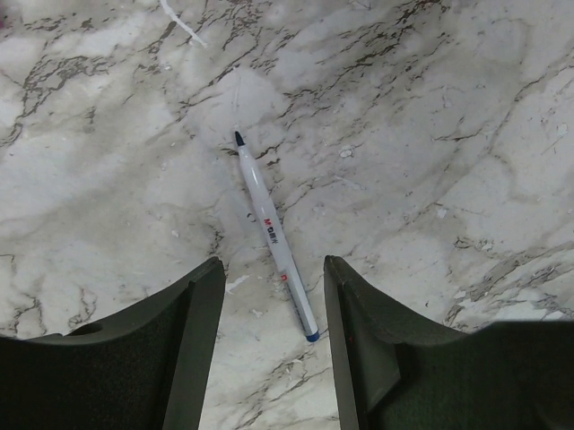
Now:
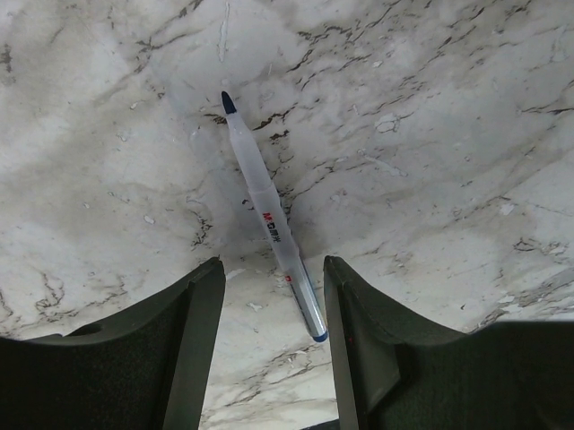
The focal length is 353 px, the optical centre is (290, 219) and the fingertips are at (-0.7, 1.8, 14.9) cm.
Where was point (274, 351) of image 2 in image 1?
[274, 361]
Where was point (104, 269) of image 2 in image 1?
[133, 281]
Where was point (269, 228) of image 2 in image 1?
[269, 232]
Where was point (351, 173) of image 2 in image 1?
[325, 189]
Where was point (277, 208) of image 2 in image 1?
[274, 216]
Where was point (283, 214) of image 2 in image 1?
[279, 222]
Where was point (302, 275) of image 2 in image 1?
[296, 276]
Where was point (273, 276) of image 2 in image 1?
[271, 281]
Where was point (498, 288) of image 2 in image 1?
[451, 284]
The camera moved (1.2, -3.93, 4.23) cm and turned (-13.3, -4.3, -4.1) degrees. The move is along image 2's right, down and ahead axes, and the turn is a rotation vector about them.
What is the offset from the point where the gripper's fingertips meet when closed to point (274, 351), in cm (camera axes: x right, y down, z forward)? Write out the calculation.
In image 1: (274, 361)
Lens distortion: small
With the camera's turn undone = (274, 361) rotated by (13.3, 4.3, 4.1) degrees = (294, 272)
Disparity in y = 272 − 351 = -79 px
Pixels from centre = 272 − 219 = 53 px
Depth = (focal length × move down − pixels from centre × move ahead) / disparity = (353 × (-3.93) − 53 × 4.23) / (-79) = (-1387.29 − 224.19) / (-79) = -1611.48 / (-79) = 20.4 cm
Right of the camera = (x − centre x) × depth / focal length = (274 − 290) × 20.4 / 353 = -0.9 cm
Down from the camera = (y − centre y) × depth / focal length = (351 − 219) × 20.4 / 353 = 7.6 cm
Offset = (right, down, depth) − fingertips = (-0.9, 7.6, 20.4) − (-0.7, 1.8, 14.9) = (-0.2, 5.8, 5.5) cm
Is that point where the fingertips would close? no
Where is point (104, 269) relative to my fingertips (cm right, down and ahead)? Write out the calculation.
In image 1: (133, 281)
Lens distortion: small
With the camera's turn undone = (133, 281) rotated by (13.3, 4.3, 4.1) degrees = (164, 188)
Disparity in y = 188 − 269 = -81 px
Pixels from centre = 188 − 219 = -31 px
Depth = (focal length × move down − pixels from centre × move ahead) / disparity = (353 × (-3.93) − (-31) × 4.23) / (-81) = (-1387.29 − (-131.13)) / (-81) = -1256.16 / (-81) = 15.5 cm
Right of the camera = (x − centre x) × depth / focal length = (104 − 290) × 15.5 / 353 = -8.2 cm
Down from the camera = (y − centre y) × depth / focal length = (269 − 219) × 15.5 / 353 = 2.2 cm
Offset = (right, down, depth) − fingertips = (-8.2, 2.2, 15.5) − (-0.7, 1.8, 14.9) = (-7.5, 0.4, 0.6) cm
Is that point where the fingertips would close? no
